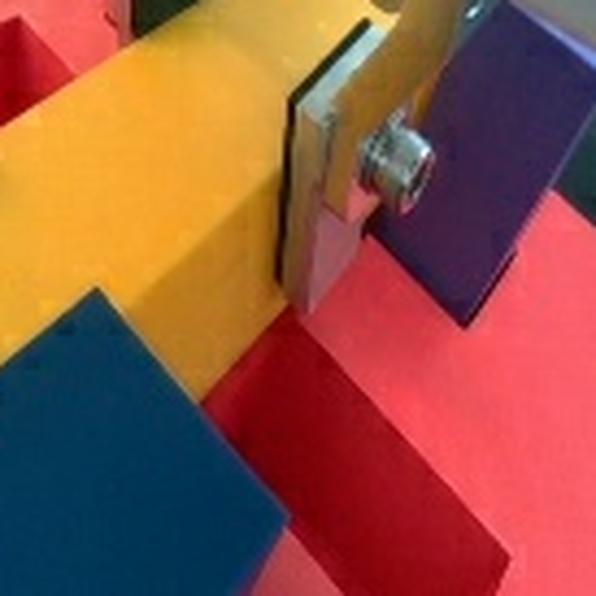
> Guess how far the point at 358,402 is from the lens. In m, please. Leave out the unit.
0.162
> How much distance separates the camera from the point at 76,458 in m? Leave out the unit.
0.064
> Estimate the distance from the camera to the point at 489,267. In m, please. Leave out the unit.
0.170
